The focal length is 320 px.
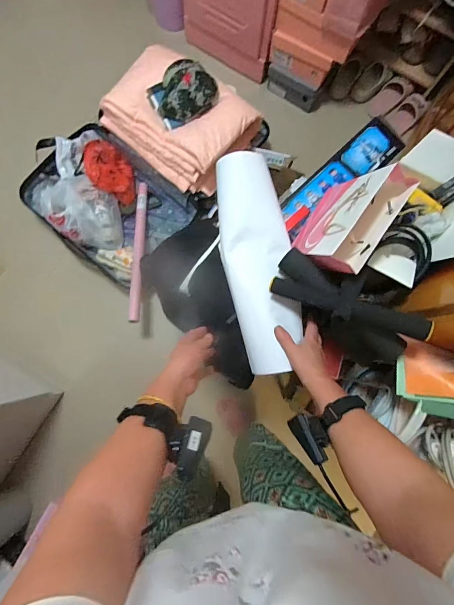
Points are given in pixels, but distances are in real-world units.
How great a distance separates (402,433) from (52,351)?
4.527 feet

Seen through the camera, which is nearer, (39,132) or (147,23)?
(147,23)

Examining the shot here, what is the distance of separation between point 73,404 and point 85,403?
0.050m

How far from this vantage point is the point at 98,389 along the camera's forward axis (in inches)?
57.10

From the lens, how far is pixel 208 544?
1.031 feet

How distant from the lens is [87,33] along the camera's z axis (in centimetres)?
154.4

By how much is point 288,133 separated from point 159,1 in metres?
0.767

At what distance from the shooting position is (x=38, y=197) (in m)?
1.205

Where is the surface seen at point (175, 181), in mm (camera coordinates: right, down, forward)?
(-182, -431, 1147)

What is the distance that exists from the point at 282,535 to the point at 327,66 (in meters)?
1.418

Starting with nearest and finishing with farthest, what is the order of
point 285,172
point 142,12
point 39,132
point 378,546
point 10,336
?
1. point 378,546
2. point 285,172
3. point 10,336
4. point 142,12
5. point 39,132

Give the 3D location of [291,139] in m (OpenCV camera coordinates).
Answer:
(0.314, -0.797, 1.572)

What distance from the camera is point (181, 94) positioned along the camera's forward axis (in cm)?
102.8

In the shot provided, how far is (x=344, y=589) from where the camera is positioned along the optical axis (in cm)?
23.3

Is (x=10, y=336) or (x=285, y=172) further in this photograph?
(x=10, y=336)

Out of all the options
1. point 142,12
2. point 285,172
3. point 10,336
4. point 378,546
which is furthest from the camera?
point 142,12

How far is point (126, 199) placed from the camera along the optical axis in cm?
126.9

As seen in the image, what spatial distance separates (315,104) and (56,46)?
4.189ft

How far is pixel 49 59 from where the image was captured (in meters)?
1.576

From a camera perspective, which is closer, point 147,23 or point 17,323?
point 17,323

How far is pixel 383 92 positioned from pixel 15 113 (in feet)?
5.803

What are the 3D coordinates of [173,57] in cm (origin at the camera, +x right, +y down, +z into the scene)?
(-19.3, -88.9, 117.1)

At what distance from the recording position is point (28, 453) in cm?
123.7
